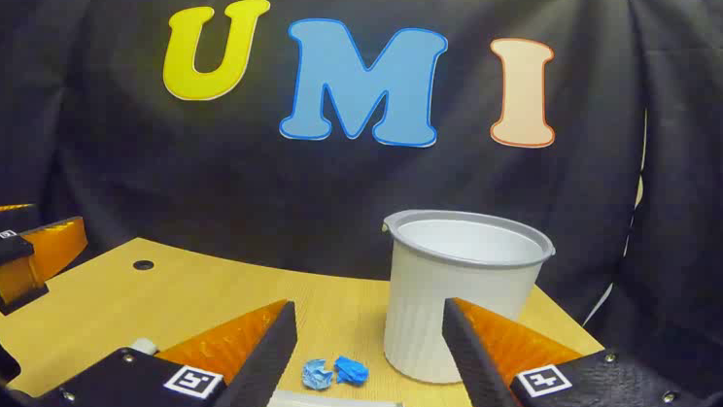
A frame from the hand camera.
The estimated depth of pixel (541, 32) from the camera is 537 millimetres.
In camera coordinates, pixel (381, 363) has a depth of 415 millimetres.
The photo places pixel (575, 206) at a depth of 639 millimetres.
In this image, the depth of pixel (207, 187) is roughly 645 millimetres.
